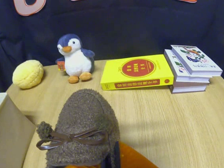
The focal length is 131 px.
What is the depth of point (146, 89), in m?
0.471
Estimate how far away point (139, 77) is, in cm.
44.2
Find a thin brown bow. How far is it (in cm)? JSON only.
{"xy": [70, 138], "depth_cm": 11.9}
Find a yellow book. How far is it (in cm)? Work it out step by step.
Location: (136, 71)
Edges: (102, 75), (170, 69)
Size in pixels = √((170 - 102)² + (75 - 69)²) = 68 px
Actual size ≈ 26.0 cm
Depth = focal length × actual size / size in pixels = 131 × 26.0 / 68 = 50.1 cm
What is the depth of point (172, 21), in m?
0.537
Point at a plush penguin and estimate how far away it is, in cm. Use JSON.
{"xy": [74, 59], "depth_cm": 50.9}
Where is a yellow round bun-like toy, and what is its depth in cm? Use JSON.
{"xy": [28, 73], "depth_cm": 50.2}
